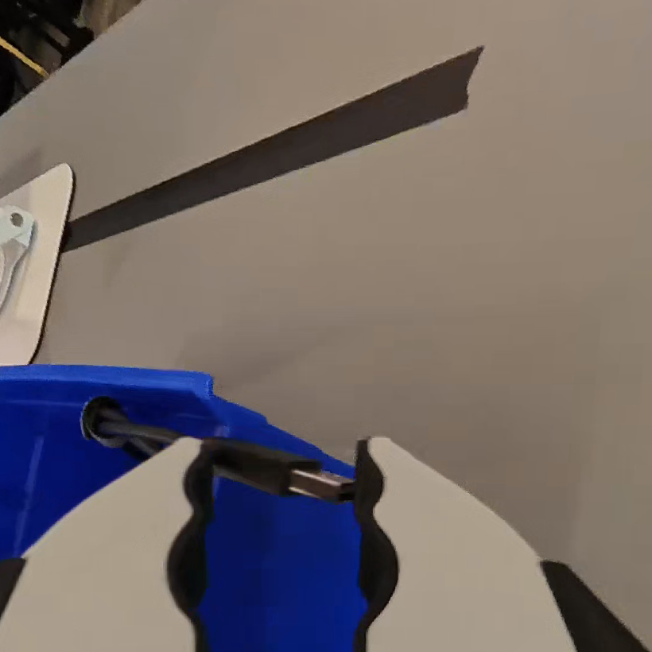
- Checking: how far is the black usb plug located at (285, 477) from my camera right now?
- 130 mm
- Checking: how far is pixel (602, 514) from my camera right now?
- 180 mm
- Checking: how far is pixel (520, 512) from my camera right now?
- 195 mm
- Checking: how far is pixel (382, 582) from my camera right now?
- 87 mm
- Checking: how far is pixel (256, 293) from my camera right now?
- 324 mm
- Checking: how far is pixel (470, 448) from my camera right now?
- 216 mm
